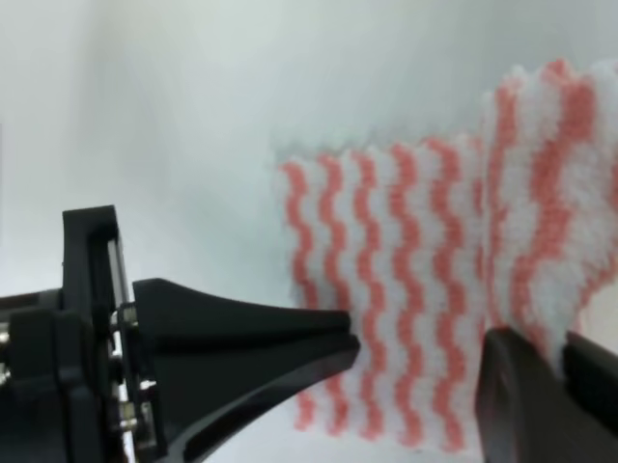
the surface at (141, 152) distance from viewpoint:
28.2 centimetres
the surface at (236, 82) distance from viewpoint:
25.1 centimetres
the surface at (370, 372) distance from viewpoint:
20.3 centimetres
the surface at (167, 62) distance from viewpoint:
27.2 centimetres
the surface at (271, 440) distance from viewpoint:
24.0 centimetres
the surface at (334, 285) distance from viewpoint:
21.0 centimetres
